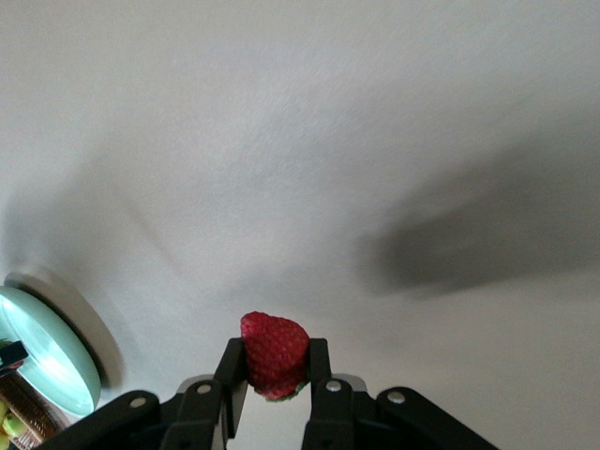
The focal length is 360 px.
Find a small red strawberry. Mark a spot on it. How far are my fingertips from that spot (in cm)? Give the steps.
Where the fingertips would meet: pixel (278, 358), depth ≈ 16.4 cm
Small red strawberry: pixel (276, 342), depth ≈ 14.3 cm
Ahead = object depth − fingertip depth = 14.3 − 16.4 = -2.1 cm
Right of the fingertips ≈ 0.0 cm
Down from the fingertips ≈ -1.4 cm
Total distance = √(ahead² + right² + down²) = √((-2.1)² + 0.0² + (-1.4)²) = 2.5 cm
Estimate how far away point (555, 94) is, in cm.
12.7
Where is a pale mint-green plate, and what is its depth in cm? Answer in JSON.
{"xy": [59, 367], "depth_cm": 44.9}
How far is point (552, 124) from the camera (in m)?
0.131
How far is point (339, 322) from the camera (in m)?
0.222
